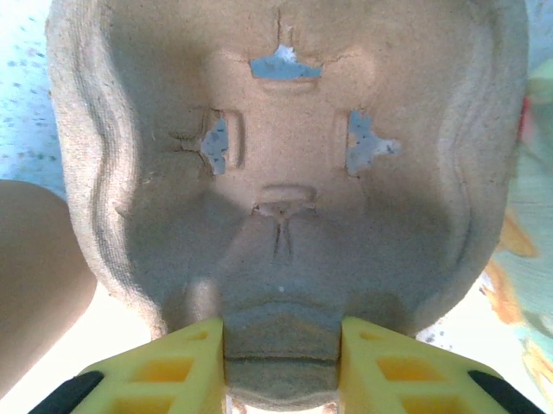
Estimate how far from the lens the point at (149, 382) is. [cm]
6.3 cm.
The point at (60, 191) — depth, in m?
0.142 m.
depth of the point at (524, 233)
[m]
0.097 m.
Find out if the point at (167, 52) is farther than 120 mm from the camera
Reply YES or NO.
NO.
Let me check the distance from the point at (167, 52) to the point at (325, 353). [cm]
8.6 cm.
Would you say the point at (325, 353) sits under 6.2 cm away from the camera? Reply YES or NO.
NO.
